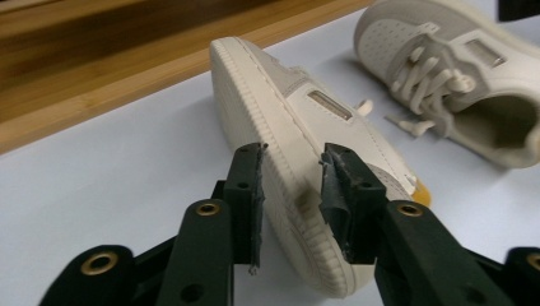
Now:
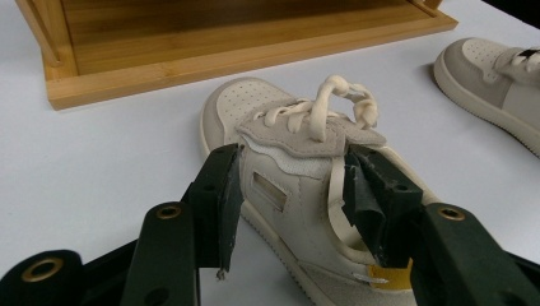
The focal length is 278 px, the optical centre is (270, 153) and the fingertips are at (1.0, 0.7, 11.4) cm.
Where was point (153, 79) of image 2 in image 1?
[72, 113]
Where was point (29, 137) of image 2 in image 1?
out of view
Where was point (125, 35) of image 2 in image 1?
[47, 72]
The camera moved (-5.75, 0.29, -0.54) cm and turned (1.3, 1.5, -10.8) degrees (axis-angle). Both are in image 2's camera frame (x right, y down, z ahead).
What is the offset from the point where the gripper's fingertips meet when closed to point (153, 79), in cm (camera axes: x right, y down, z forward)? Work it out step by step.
Match in image 1: (72, 113)
Lens distortion: small
With the camera's turn undone = (72, 113) rotated by (-1.3, -1.5, 10.8) degrees = (72, 81)
Shift in x = 72 - 153 = -81 px
Pixels from centre = 72 - 270 = -198 px
Depth = (focal length × move right - pixels from centre × move ahead) / shift = (278 × (-5.75) - (-198) × (-0.54)) / (-81) = (-1598.5 - 106.92) / (-81) = -1705.42 / (-81) = 21.1 cm
Right of the camera = (x - centre x) × depth / focal length = (153 - 270) × 21.1 / 278 = -8.9 cm
Down from the camera = (y - centre y) × depth / focal length = (79 - 153) × 21.1 / 278 = -5.6 cm
Offset = (right, down, depth) - fingertips = (-8.9, -5.6, 21.1) - (1.0, 0.7, 11.4) = (-9.9, -6.3, 9.7) cm
Would the fingertips close on that exact spot? no
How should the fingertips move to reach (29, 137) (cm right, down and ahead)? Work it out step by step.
Match in image 1: out of view, so can't triangulate
Estimated depth ≈ 17.1 cm
Right of the camera ≈ -15.0 cm
Down from the camera ≈ -1.0 cm
Offset = (right, down, depth) - fingertips = (-15.0, -1.0, 17.1) - (1.0, 0.7, 11.4) = (-16.0, -1.7, 5.7) cm
Would the fingertips close on that exact spot? no
